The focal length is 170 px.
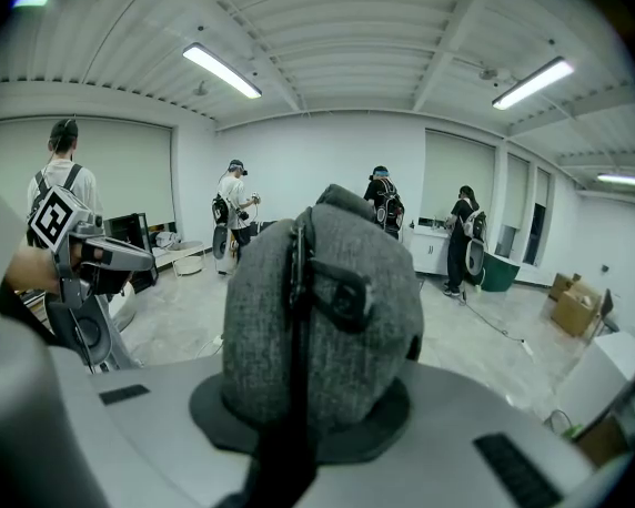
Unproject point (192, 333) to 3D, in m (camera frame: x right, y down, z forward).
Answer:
(-0.997, 0.633, 1.067)

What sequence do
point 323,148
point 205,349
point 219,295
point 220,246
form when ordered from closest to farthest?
1. point 205,349
2. point 219,295
3. point 220,246
4. point 323,148

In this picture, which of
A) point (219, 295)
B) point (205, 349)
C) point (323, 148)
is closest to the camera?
point (205, 349)

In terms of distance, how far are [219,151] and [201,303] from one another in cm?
282.0

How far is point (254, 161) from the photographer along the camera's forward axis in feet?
8.472

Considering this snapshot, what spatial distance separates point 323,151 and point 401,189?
1.295 m

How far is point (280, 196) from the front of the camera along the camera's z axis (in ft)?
8.832

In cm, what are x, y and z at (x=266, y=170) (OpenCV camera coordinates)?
(-84.0, -141.7, 259.4)

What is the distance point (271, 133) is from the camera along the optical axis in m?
2.398

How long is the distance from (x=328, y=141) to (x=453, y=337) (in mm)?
2878

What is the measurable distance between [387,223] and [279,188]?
1.841m

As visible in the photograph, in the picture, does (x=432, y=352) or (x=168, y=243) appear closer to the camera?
(x=432, y=352)

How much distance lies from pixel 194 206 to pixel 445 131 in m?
4.204

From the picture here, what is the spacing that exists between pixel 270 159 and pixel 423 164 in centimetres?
239.4

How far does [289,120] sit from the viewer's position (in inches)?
89.92

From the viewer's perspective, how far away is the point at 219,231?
183.2 cm

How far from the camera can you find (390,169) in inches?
87.69

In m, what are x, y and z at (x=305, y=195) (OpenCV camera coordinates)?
(-0.184, -0.935, 2.606)

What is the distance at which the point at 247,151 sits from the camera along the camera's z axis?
255.1 centimetres

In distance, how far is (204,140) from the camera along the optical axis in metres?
2.296

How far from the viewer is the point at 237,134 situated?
97.93 inches

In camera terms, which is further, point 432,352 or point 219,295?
point 219,295
